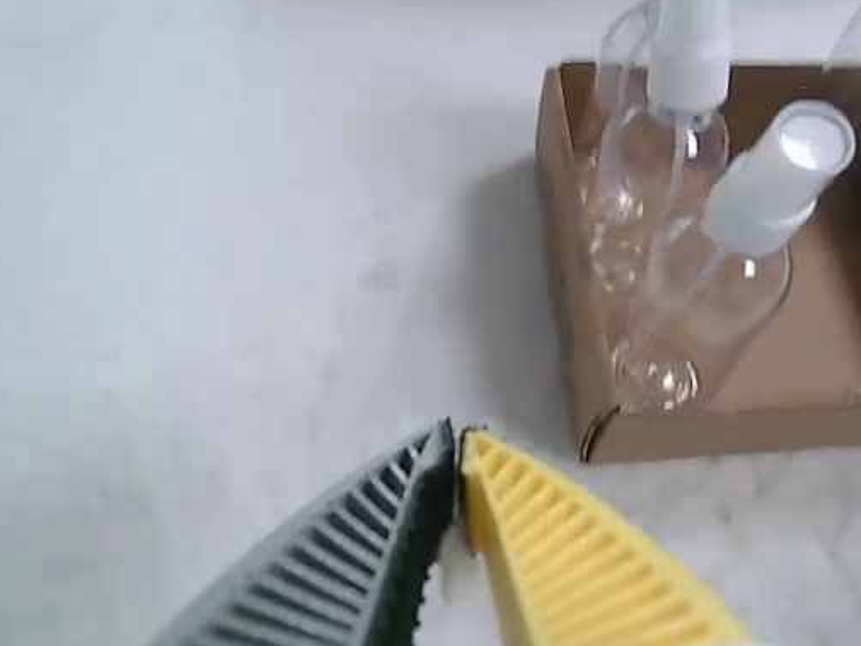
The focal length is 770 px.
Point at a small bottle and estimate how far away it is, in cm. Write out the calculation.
Position in the image: (716, 280)
Edge pixels: (663, 225), (788, 287)
Size in pixels = √((788 - 663)² + (287 - 225)²) = 140 px
True size ≈ 4.0 cm
Depth = focal length × true size / size in pixels = 770 × 4.0 / 140 = 22.0 cm
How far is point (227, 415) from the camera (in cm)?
26.7
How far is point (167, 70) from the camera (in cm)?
35.1
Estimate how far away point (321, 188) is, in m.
0.32
